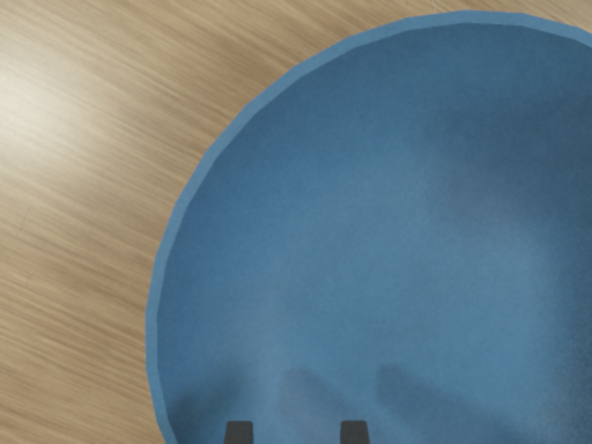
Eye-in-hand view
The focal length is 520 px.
**Question:** Calculate the tool-frame translation, excluding approach, that aligns the gripper with the bowl at (390, 246).
[A] left 30 mm, then up 31 mm [B] left 30 mm, then down 31 mm [C] right 30 mm, then up 31 mm [D] right 30 mm, then down 31 mm
**Answer:** [C]

**Question:** Would the tool's pointing direction hit within 33 mm of pixel (459, 433)?
[A] Yes [B] No
**Answer:** [B]

**Question:** Depth to the bowl at (390, 246), please.
[A] 166 mm [B] 114 mm [C] 79 mm [D] 54 mm
**Answer:** [A]

**Question:** Does reaching pixel (472, 390) mean moving the hand left or right?
[A] left [B] right
**Answer:** [B]

**Question:** Looking at the gripper, is pixel (145, 141) off to its left or its right?
[A] right [B] left
**Answer:** [B]

